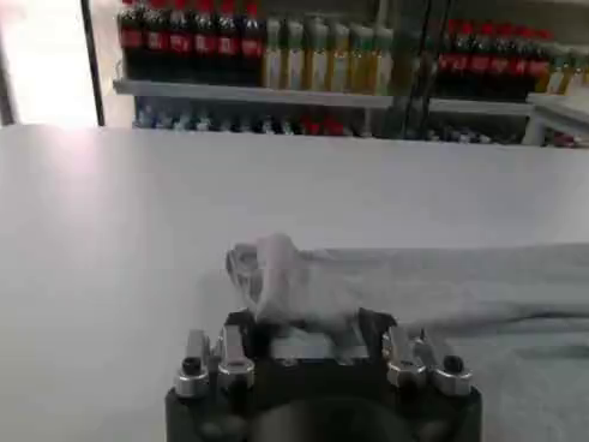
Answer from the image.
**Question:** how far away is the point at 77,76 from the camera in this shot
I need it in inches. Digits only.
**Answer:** 69.4

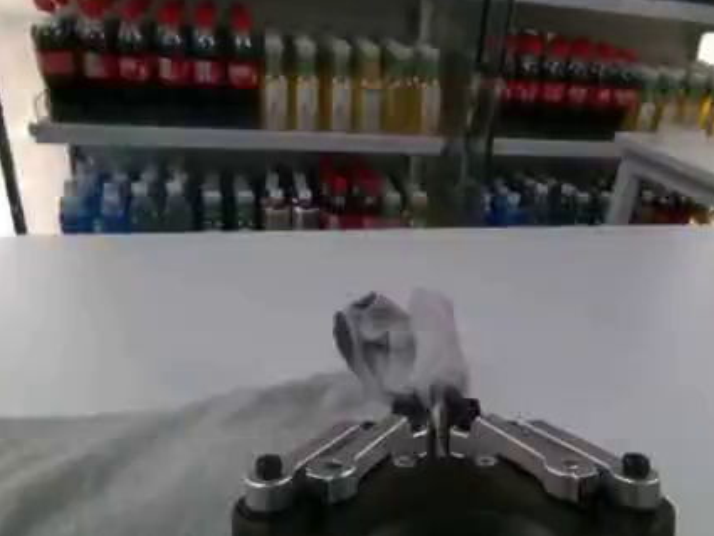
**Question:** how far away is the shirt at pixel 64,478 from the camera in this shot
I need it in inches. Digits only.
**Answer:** 10.4

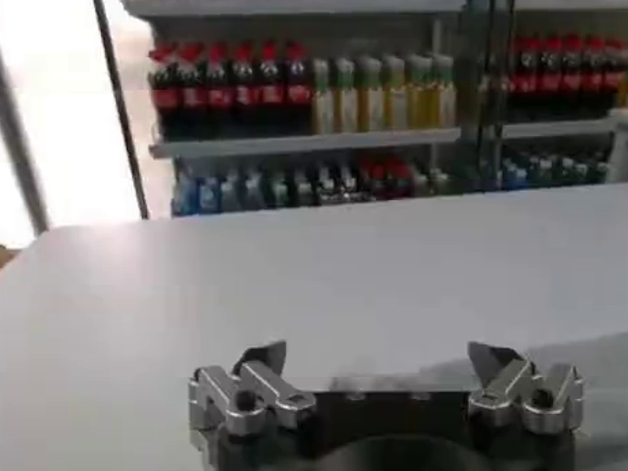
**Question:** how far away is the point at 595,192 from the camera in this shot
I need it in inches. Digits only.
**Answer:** 22.9

